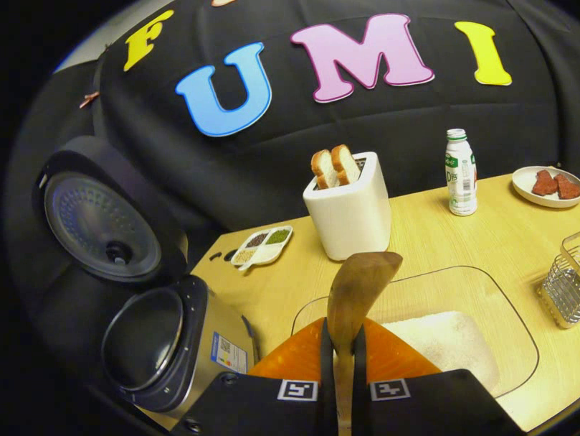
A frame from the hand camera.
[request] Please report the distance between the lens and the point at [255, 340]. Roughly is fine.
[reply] 33 cm
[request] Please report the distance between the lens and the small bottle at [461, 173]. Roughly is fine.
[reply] 35 cm
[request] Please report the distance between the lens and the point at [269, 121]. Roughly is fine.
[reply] 63 cm
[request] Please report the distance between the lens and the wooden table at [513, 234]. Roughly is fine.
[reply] 27 cm
